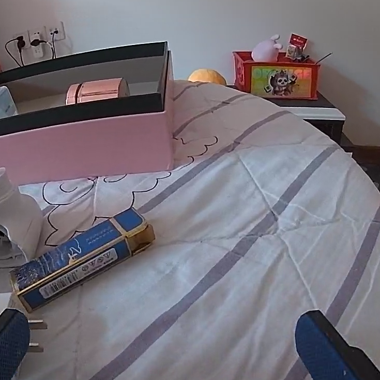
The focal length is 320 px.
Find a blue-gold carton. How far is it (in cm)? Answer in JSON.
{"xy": [84, 260], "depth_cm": 15.6}
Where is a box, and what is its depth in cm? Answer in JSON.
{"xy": [42, 149], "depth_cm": 22.5}
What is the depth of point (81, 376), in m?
0.119
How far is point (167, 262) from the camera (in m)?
0.162
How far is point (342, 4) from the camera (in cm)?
101.3
